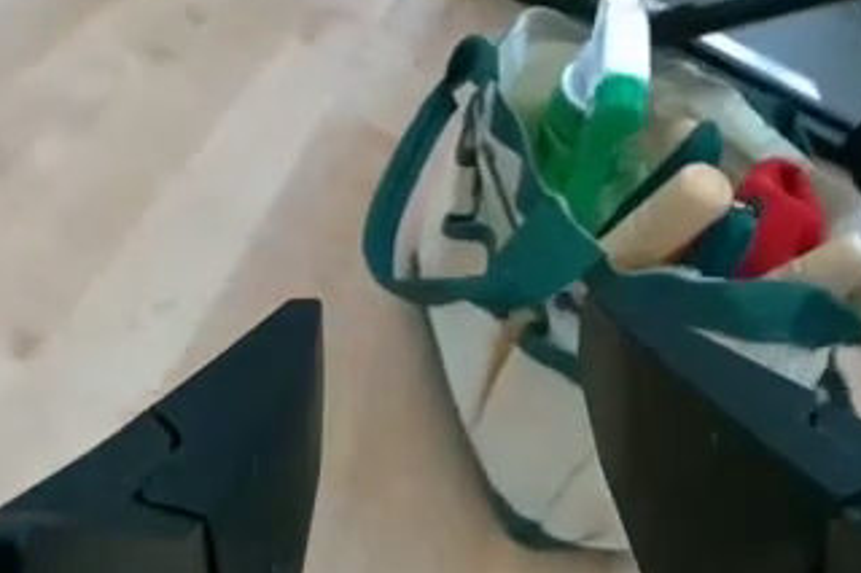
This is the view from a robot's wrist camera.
If the hand keeps moving straight where it points, how far until the fingertips are level with the red glove? [cm] -> 22.0
How far from the tips of my gripper is the wooden handle located at (x=690, y=203)? [cm] -> 15.8
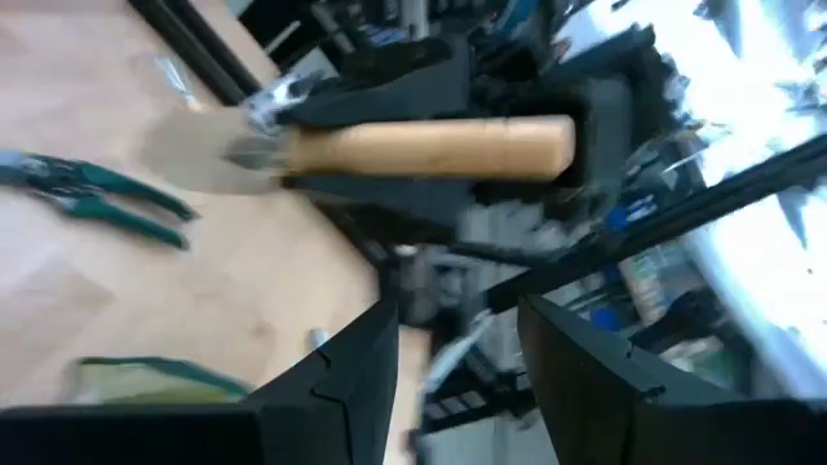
If the hand keeps moving straight where it points, how far until the fingertips are level with the wooden handle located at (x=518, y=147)? [cm] -> 4.2
